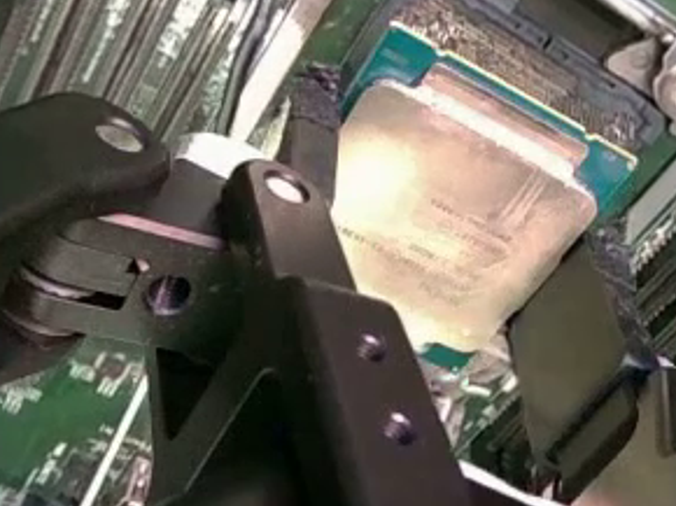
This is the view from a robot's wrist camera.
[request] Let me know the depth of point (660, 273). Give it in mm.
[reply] 173 mm.
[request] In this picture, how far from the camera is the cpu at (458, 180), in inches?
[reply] Close to 5.6 in.
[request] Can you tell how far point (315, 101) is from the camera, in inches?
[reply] The camera is 5.4 in from point (315, 101).
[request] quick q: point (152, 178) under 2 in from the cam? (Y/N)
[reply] N.
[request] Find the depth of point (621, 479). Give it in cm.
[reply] It's 11.0 cm away.
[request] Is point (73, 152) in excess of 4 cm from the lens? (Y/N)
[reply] Y.
